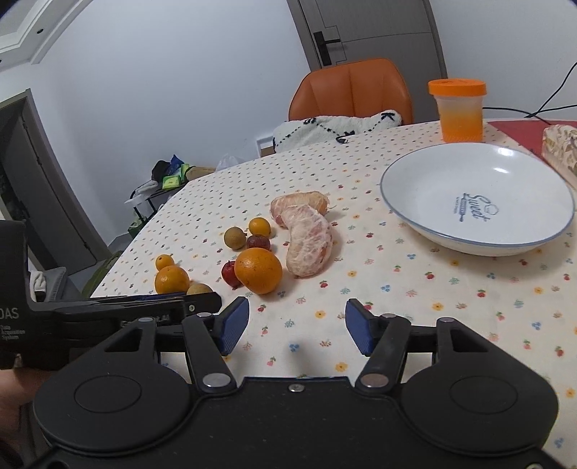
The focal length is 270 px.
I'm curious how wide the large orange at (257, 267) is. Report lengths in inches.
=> Best guess: 1.6 in.
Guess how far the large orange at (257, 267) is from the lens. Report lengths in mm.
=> Estimated at 218 mm.
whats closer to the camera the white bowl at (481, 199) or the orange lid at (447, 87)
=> Closer: the white bowl
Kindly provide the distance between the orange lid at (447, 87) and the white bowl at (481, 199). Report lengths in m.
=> About 0.202 m apart.
